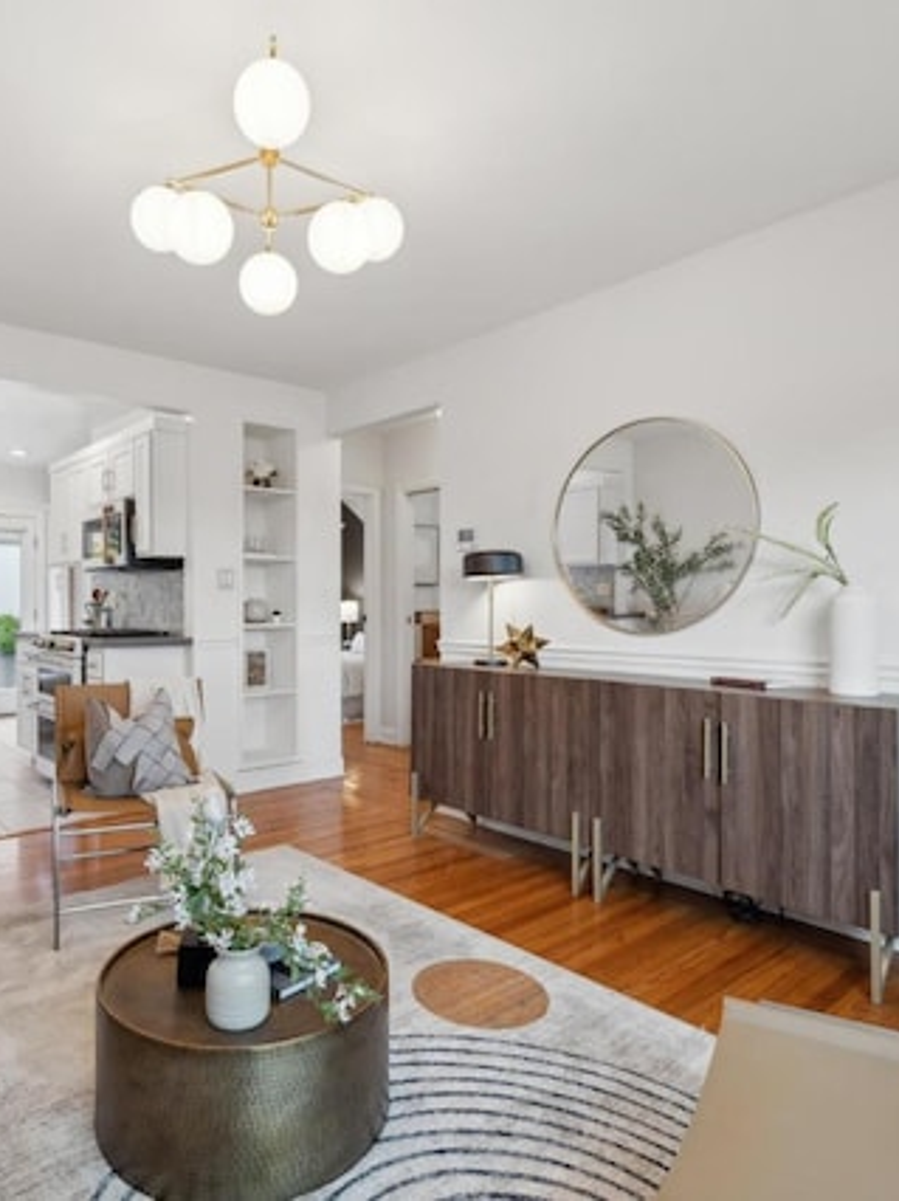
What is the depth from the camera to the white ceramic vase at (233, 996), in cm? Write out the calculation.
Edge pixels: (237, 951), (237, 1033)
Actual size across the view ≈ 16.8 cm
Size in the image = 1033 - 951 = 82 px
Focal length ≈ 760 px
Depth = focal length × actual size / size in the image = 760 × 16.8 / 82 = 155.7 cm
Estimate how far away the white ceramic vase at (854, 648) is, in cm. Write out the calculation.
Edge pixels: (854, 585), (854, 697)
Actual size across the view ≈ 39.0 cm
Size in the image = 697 - 585 = 112 px
Depth = focal length × actual size / size in the image = 760 × 39.0 / 112 = 264.6 cm
